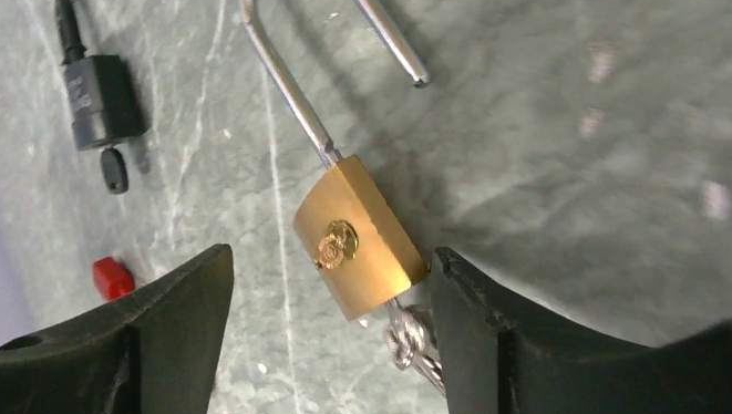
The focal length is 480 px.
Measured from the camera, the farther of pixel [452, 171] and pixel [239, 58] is pixel [239, 58].
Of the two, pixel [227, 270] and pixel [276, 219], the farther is pixel [276, 219].
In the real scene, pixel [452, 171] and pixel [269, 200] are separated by 9.9 cm, point to point.
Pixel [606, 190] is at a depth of 12.3 cm.
